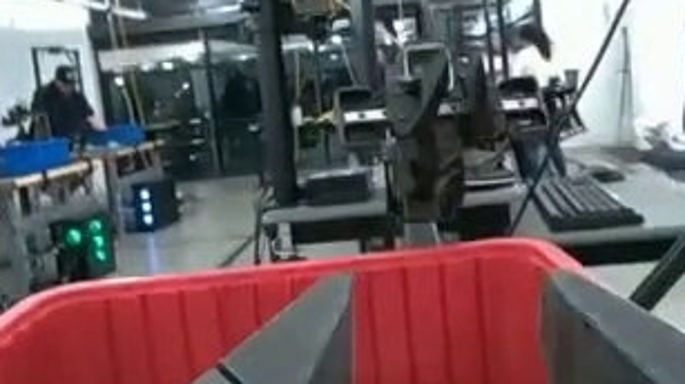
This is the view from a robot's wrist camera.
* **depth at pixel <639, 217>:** 117.6 centimeters
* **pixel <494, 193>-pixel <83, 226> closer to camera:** pixel <494, 193>
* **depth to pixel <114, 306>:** 61.1 centimeters
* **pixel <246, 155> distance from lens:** 599.6 centimeters
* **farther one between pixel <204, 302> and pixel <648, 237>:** pixel <648, 237>
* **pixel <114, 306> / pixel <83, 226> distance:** 447.5 centimeters
